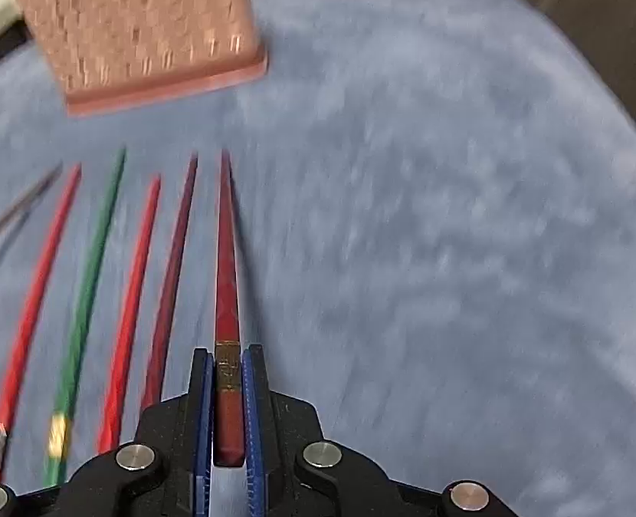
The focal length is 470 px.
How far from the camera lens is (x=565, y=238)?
0.750 ft

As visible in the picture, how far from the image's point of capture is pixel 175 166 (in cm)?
29.8

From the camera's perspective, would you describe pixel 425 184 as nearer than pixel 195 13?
Yes

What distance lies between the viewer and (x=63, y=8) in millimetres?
292

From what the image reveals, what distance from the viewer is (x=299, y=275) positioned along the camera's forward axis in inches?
9.08

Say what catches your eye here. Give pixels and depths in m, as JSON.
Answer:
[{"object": "holder", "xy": [142, 31], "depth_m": 0.319}]

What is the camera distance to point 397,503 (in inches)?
2.54

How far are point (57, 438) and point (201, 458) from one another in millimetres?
146

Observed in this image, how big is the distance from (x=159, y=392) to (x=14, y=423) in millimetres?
79

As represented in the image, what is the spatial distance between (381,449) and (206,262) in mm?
129

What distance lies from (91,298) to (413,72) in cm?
27.9

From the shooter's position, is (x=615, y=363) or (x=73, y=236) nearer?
(x=615, y=363)

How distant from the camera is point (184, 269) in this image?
0.24 meters

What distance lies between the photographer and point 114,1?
0.29 m

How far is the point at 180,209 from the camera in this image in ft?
0.88

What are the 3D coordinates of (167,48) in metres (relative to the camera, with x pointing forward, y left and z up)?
(0.333, 0.113, 0.165)

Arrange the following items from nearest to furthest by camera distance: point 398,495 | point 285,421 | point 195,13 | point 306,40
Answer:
point 398,495, point 285,421, point 195,13, point 306,40

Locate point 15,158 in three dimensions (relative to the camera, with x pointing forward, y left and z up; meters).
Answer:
(0.336, 0.252, 0.085)
